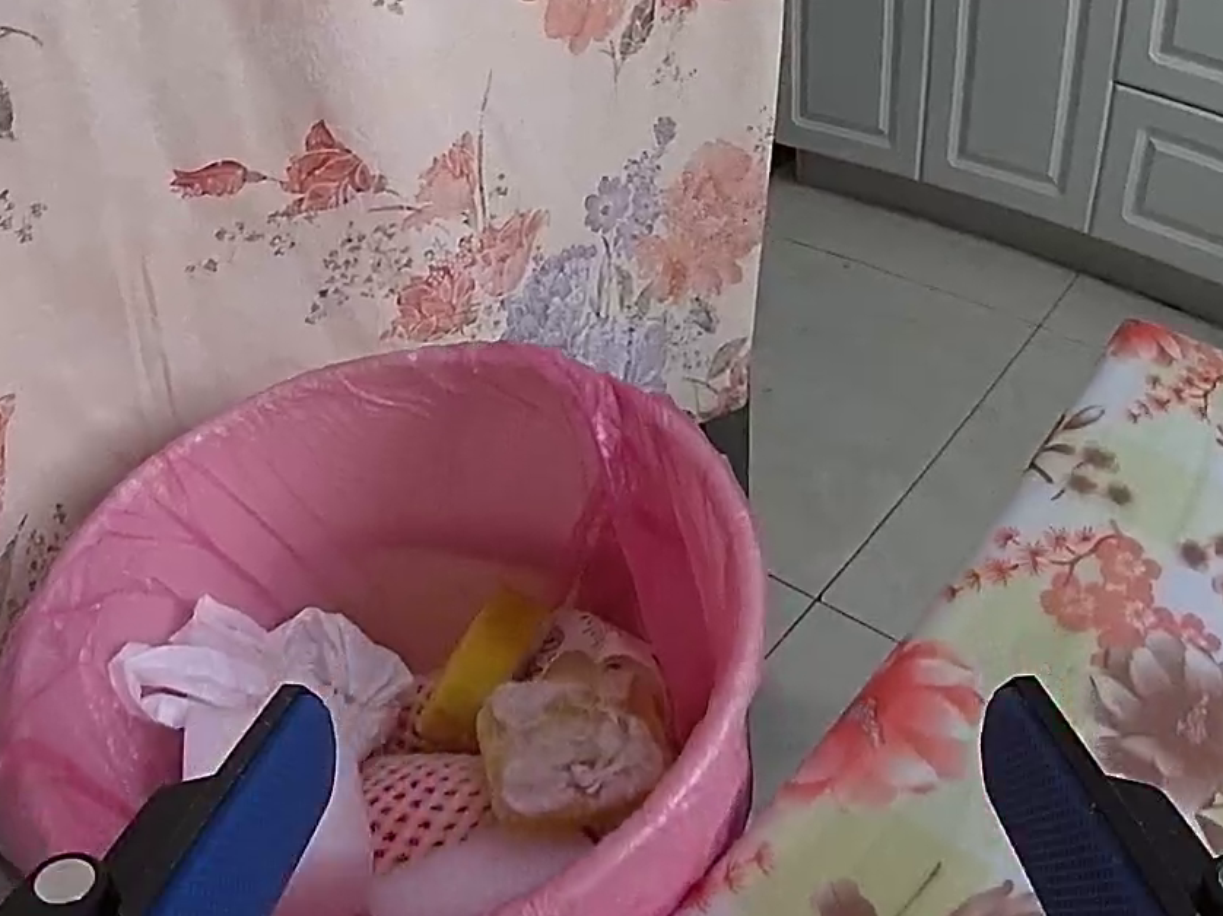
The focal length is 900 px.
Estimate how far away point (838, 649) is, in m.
1.038
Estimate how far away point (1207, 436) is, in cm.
37.7
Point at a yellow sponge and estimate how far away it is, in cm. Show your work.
Location: (505, 630)
Endpoints: (434, 749), (526, 596)
Size in pixels = √((526 - 434)² + (749 - 596)²) = 179 px
Real size ≈ 7.4 cm
Depth = focal length · real size / size in pixels = 900 · 7.4 / 179 = 37.2 cm
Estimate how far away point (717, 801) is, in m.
0.221
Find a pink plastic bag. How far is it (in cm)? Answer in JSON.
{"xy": [383, 492], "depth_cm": 35.9}
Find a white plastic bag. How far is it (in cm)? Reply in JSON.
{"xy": [205, 683], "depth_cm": 28.7}
